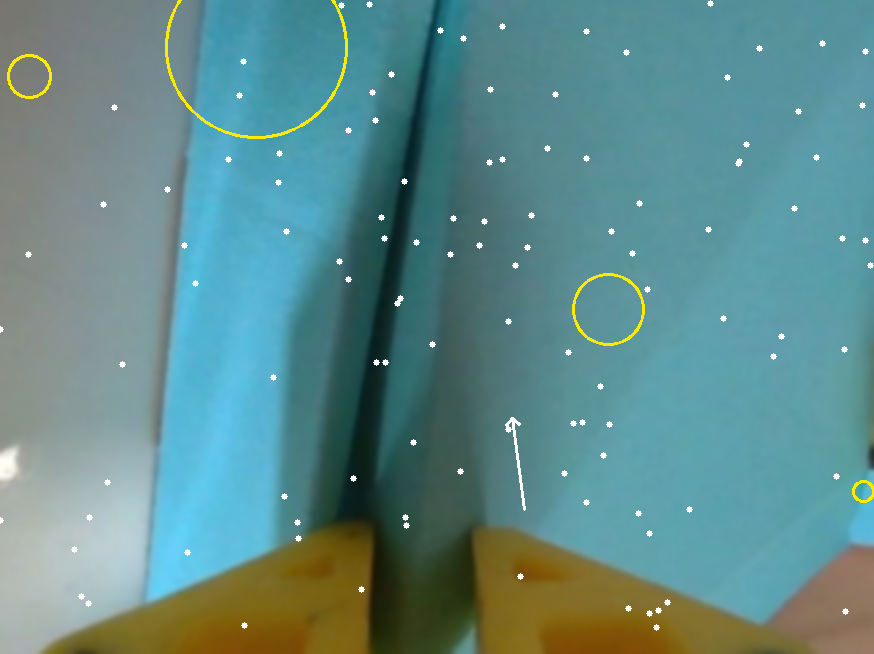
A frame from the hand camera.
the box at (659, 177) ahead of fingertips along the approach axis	5 centimetres
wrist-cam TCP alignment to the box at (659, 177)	Right: 4 centimetres, up: 3 centimetres
